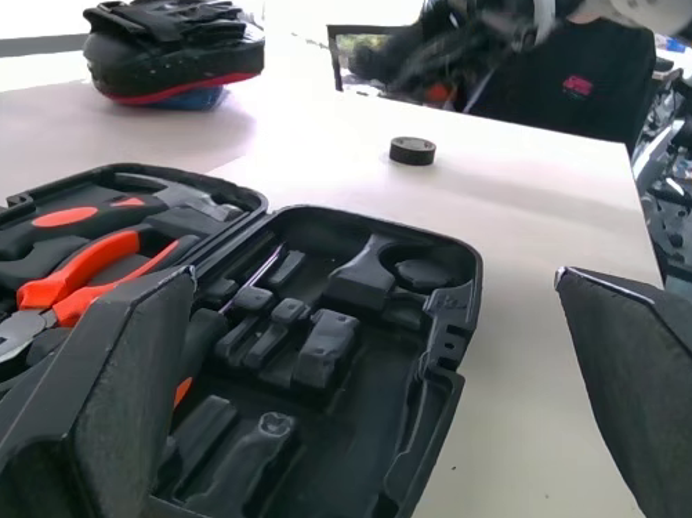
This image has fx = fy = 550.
Question: Which one's nearer, pixel <539, 8> or pixel <325, 126>?
Answer: pixel <539, 8>

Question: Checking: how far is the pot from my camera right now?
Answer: pot not visible

Question: depth from camera for the small black tape roll
Answer: 22.2 in

Question: Report the depth value at pixel <134, 79>.
Answer: 24.3 in

